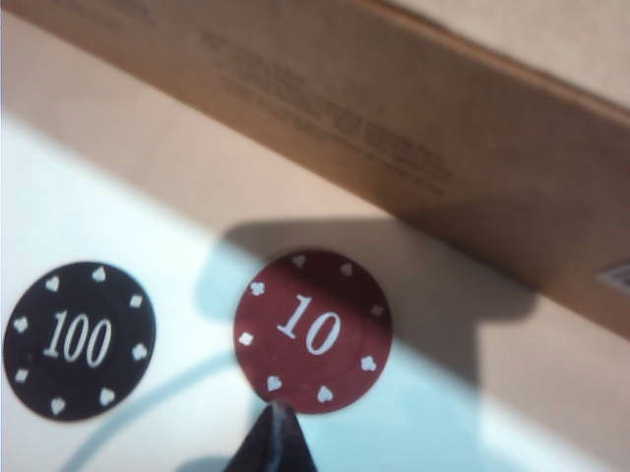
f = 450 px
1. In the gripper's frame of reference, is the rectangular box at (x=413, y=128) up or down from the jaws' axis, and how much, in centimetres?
5.9 centimetres up
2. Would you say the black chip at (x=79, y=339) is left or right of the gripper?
Left
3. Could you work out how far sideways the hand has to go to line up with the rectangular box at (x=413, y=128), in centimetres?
2.3 centimetres right
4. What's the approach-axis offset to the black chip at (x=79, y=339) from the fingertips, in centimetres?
1.8 centimetres
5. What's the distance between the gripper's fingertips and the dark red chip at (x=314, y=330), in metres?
0.020 metres
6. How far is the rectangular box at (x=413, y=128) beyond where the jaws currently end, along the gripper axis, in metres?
0.007 metres
